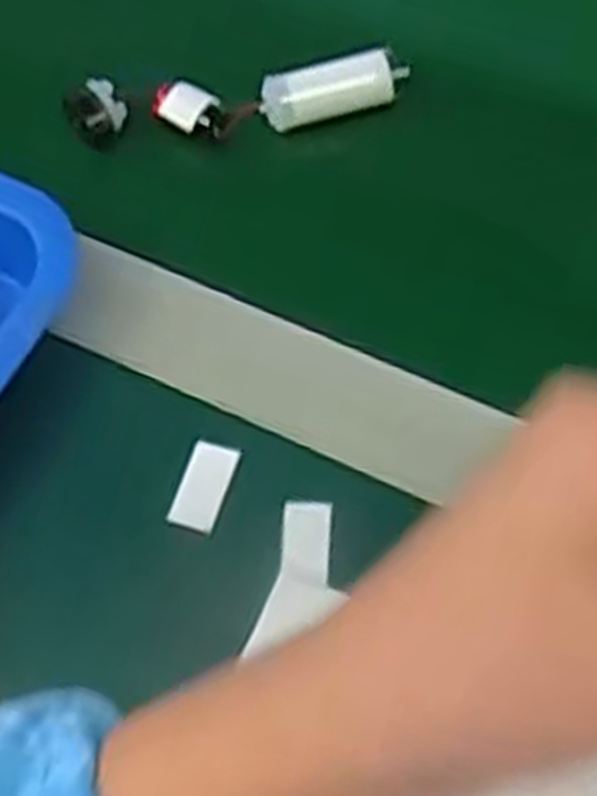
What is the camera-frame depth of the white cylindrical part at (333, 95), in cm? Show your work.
Opposite edges: (258, 109), (408, 70)
Real span parallel to the image plane ≈ 6.0 cm
Apparent span = √((408 − 258)² + (109 − 70)²) = 155 px
Focal length ≈ 1270 px
Depth = focal length × real span ÷ apparent span = 1270 × 6.0 ÷ 155 = 49.2 cm
